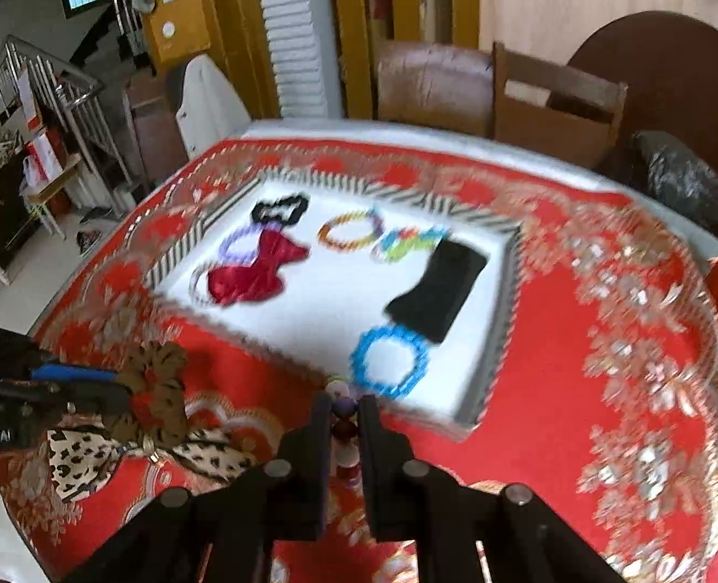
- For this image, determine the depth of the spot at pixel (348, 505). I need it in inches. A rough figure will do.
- approx. 7 inches
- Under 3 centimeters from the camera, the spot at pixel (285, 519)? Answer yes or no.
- no
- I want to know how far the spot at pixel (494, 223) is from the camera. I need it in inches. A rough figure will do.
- approx. 13 inches
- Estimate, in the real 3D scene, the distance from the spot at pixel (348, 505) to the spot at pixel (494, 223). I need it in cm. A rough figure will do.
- approx. 30 centimeters
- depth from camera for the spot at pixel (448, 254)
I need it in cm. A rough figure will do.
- approx. 29 centimeters
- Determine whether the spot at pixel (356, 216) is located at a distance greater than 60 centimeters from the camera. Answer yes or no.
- no
